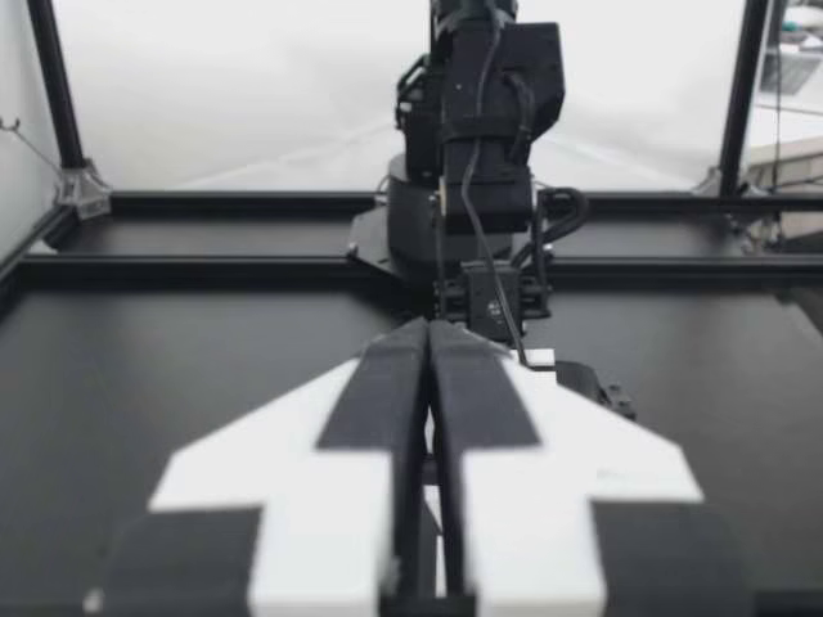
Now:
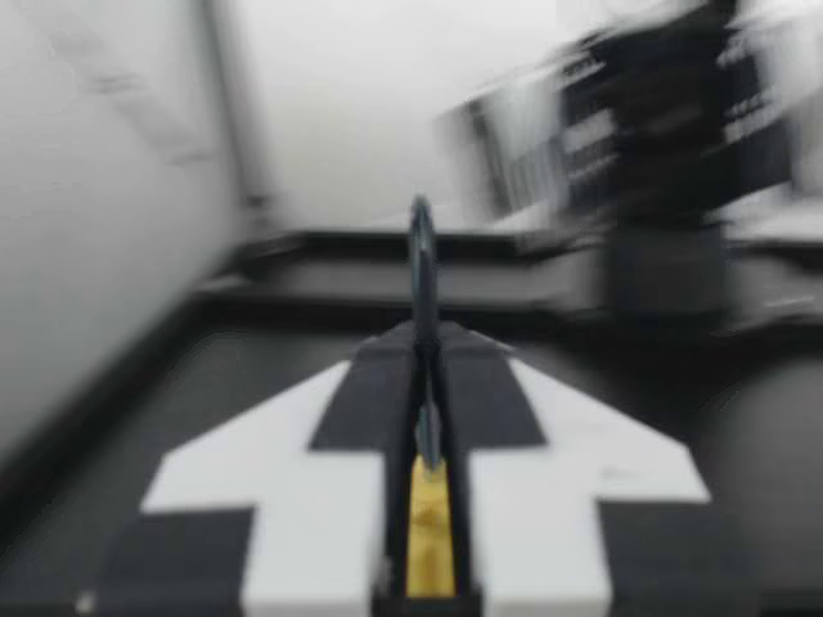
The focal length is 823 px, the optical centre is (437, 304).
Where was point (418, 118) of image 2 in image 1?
[223, 86]
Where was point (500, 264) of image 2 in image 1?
[307, 221]
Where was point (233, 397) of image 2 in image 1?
[61, 354]
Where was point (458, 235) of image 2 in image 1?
[266, 193]
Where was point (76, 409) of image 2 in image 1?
out of view
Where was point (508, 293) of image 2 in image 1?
[314, 248]
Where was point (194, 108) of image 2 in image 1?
out of view
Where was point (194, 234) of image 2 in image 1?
[5, 201]
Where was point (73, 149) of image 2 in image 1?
out of view
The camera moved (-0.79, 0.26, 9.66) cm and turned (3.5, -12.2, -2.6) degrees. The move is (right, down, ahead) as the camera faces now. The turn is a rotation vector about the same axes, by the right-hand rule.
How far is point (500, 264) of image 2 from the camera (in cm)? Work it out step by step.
In image 1: (307, 221)
Lens distortion: small
Without the rotation = (307, 221) rotated by (-3.5, 12.2, 2.6) degrees = (486, 271)
Disparity in x = 486 - 500 = -14 px
Pixels from centre = 486 - 437 = 49 px
Depth = (focal length · move right - pixels from centre · move ahead) / disparity = (823 · (-0.79) - 49 · 9.66) / (-14) = (-650.17 - 473.34) / (-14) = -1123.51 / (-14) = 80.3 cm
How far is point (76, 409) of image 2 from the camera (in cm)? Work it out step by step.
In image 1: out of view, so can't triangulate
Depth ≈ 59.8 cm
